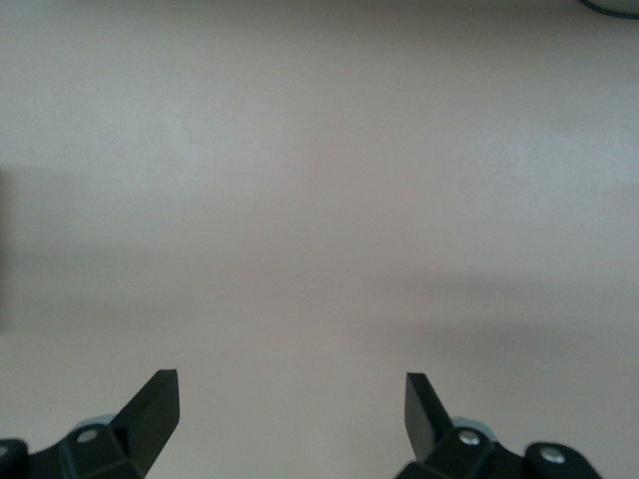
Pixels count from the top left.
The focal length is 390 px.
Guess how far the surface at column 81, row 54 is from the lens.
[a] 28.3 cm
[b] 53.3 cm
b
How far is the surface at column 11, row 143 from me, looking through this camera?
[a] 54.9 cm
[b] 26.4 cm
a
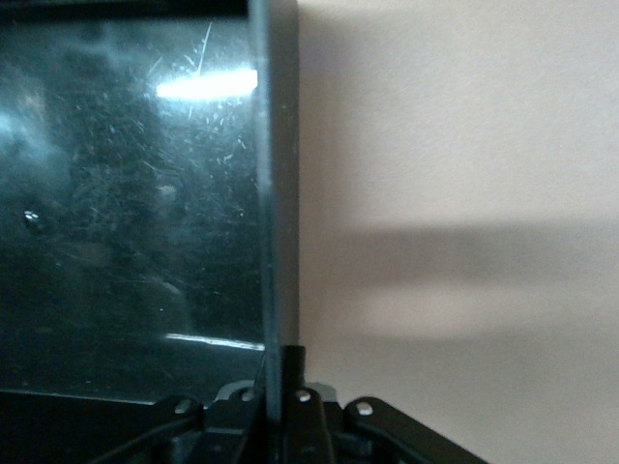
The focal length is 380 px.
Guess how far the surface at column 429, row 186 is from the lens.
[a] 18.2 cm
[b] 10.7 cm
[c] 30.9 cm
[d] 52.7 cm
a
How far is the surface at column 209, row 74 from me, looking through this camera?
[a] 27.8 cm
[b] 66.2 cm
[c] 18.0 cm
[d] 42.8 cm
c
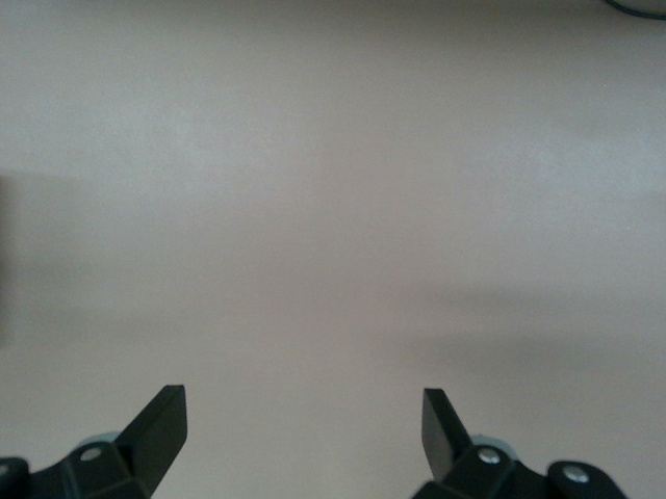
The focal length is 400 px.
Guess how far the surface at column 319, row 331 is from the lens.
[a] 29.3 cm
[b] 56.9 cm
b
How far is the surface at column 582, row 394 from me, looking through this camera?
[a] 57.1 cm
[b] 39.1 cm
a
